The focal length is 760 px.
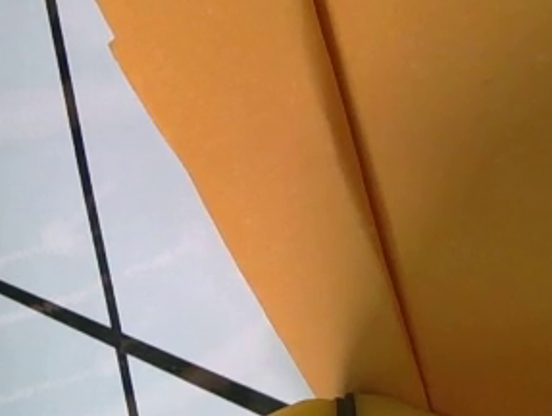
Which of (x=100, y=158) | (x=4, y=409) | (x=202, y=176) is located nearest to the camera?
(x=202, y=176)

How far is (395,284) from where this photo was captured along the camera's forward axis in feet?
0.278

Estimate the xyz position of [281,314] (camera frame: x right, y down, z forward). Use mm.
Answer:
(1, 14, 102)

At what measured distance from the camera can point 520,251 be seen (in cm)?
7.0

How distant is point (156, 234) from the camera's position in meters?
0.123

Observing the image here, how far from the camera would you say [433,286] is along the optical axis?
8.0 cm

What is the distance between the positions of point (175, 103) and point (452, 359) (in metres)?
0.052

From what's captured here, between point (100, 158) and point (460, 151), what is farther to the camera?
point (100, 158)

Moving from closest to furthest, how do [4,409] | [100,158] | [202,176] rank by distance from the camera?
1. [202,176]
2. [100,158]
3. [4,409]

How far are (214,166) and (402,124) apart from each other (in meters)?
0.035

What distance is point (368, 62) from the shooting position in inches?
3.06

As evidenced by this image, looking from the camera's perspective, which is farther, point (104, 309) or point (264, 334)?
point (104, 309)

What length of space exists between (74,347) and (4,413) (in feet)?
0.212

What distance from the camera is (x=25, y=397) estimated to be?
0.195 meters

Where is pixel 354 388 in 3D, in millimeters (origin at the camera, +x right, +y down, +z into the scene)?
(10, 22, 94)

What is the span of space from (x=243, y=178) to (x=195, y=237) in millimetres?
18

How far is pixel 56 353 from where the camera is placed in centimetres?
17.1

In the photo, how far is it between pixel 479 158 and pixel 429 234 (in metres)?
0.011

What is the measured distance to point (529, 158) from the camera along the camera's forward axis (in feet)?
0.218

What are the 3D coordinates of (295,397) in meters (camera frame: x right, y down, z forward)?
(0.003, 0.026, 0.106)

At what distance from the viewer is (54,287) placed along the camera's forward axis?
0.527ft

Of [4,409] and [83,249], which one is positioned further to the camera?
[4,409]

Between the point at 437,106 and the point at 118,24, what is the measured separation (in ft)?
0.190
